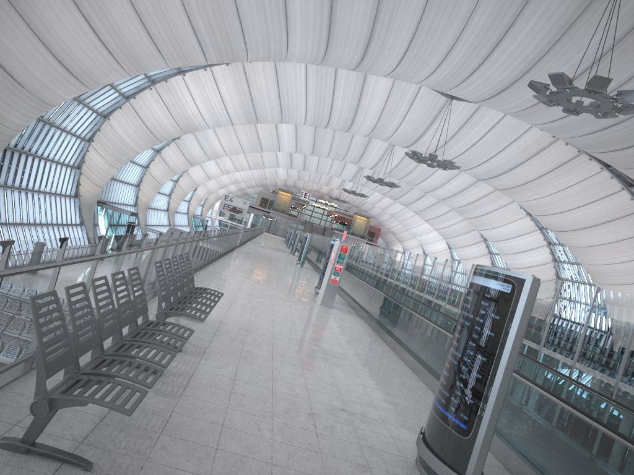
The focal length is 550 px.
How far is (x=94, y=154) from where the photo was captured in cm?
4259

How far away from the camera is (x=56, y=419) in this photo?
3658 mm

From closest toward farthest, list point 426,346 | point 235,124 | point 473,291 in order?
point 473,291
point 426,346
point 235,124

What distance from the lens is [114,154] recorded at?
144 feet

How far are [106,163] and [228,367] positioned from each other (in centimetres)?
4166

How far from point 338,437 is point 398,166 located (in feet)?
194

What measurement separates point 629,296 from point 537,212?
44.8m

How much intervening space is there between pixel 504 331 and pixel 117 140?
141ft

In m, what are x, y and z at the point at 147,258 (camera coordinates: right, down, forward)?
(-2.46, 0.30, 7.94)

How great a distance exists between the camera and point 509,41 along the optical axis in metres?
24.4

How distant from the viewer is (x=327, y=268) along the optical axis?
15.7 meters

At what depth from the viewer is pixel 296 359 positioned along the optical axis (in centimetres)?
760

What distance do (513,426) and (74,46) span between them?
82.3 ft

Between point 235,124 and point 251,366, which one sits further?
point 235,124

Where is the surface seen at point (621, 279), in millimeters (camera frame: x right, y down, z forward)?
(26039, 3569, 46886)

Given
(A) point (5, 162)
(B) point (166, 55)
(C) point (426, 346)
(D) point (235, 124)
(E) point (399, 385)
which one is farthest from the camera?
(D) point (235, 124)

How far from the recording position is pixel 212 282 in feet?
41.8

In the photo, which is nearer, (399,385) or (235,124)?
(399,385)

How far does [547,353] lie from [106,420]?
6888 mm

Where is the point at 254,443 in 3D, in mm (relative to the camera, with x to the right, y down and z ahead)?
(-490, 1604, 4277)

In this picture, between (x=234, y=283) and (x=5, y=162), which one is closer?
(x=234, y=283)

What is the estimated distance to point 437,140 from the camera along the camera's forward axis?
4445 centimetres

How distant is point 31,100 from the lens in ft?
86.8
